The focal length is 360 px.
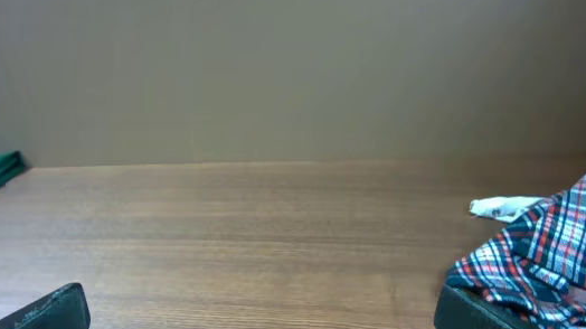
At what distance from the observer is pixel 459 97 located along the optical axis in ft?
1.829

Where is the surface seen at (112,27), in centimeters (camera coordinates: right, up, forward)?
(-27.7, 21.0, 53.9)

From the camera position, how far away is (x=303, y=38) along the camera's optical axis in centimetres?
53.1

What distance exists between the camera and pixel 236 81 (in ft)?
1.859

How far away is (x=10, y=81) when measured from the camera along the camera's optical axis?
592 mm

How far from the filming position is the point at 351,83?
0.558 m

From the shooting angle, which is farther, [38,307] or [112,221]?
[112,221]

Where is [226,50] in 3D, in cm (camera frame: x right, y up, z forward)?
(-10.2, 17.2, 54.6)

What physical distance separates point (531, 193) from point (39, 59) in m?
0.768

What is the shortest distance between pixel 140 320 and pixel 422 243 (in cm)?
30.4

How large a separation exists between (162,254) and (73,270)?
101 millimetres

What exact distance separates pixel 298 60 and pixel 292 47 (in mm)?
21

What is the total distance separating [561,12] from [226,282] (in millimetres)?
546

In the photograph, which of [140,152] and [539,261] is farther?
[140,152]

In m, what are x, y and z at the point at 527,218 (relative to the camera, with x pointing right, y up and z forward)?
(0.233, -0.054, 0.374)

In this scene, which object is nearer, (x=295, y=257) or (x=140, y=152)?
(x=295, y=257)

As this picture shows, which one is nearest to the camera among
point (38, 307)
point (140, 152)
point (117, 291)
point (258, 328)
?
point (38, 307)

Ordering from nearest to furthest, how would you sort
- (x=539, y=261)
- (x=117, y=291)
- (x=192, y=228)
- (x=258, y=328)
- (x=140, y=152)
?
(x=258, y=328) → (x=539, y=261) → (x=117, y=291) → (x=192, y=228) → (x=140, y=152)

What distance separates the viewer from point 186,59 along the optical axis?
0.555 m

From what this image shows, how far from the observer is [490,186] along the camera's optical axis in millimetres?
519

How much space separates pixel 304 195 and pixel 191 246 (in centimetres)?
17.6

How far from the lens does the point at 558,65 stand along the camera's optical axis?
1.737 feet

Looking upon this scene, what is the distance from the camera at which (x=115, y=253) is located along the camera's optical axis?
1.372ft
